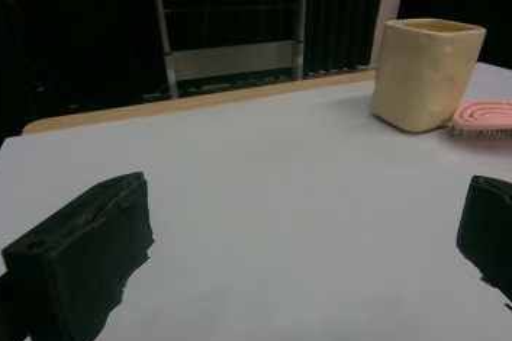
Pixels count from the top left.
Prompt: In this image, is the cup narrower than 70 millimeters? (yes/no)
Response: no

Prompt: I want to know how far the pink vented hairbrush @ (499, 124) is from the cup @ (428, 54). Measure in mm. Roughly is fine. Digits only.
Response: 103

